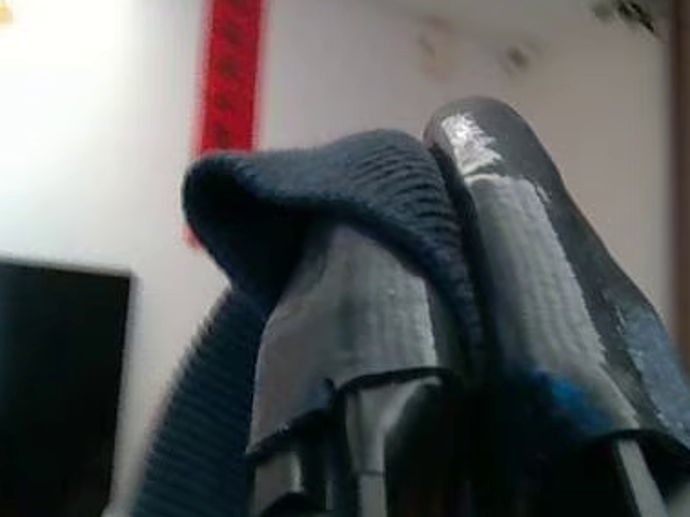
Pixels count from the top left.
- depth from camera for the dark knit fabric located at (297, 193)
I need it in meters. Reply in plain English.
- The distance between the lens and the dark knit fabric located at (297, 193) is 0.063 m.
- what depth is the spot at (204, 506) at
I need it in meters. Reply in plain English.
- From the viewpoint of this photo, the spot at (204, 506) is 0.083 m away.
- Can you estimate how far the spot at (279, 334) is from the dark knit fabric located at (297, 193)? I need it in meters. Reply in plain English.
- Straight-line distance, the dark knit fabric located at (297, 193) to the spot at (279, 334): 0.012 m.
